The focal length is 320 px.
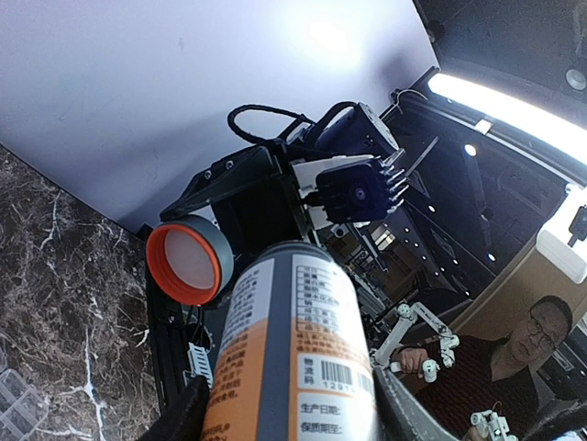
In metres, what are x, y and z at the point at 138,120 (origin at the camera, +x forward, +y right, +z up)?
(0.617, -0.323, 0.222)

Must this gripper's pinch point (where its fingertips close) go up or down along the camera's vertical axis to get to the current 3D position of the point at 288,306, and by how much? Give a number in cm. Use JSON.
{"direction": "up", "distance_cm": 2.9}

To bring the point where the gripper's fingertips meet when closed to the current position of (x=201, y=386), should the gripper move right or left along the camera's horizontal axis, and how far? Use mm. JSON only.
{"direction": "left", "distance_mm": 28}

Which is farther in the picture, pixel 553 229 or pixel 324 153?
pixel 553 229

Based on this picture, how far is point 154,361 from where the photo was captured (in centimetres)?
44.3

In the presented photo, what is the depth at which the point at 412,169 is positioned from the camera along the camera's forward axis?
0.737 m

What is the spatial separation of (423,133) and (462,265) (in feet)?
16.759

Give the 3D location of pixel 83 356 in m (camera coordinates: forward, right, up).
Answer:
(0.338, -0.273, -0.181)

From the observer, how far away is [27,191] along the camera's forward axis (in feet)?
1.471

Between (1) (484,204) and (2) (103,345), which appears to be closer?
(2) (103,345)

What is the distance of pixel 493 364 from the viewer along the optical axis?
0.805 meters

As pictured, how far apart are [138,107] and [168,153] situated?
134 millimetres

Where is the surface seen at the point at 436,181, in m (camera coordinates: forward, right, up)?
(4.633, 2.409, 0.647)

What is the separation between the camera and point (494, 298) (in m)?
2.080

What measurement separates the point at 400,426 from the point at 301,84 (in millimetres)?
753

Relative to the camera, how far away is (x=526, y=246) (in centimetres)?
215.7

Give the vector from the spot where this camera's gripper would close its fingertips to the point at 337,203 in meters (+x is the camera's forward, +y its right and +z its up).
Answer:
(0.102, 0.030, 0.065)

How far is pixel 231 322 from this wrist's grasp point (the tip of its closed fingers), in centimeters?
3.0

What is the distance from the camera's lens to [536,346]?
0.680 metres

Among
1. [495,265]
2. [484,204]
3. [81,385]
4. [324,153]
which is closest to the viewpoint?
[324,153]

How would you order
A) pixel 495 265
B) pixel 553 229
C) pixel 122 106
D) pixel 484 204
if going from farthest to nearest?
pixel 495 265
pixel 484 204
pixel 122 106
pixel 553 229

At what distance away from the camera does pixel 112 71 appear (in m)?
0.534

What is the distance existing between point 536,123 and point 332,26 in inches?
19.71

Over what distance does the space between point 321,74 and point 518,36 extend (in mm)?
2744

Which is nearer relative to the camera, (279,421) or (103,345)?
(279,421)

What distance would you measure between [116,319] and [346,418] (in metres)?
0.493

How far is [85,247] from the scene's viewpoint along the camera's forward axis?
0.501 meters
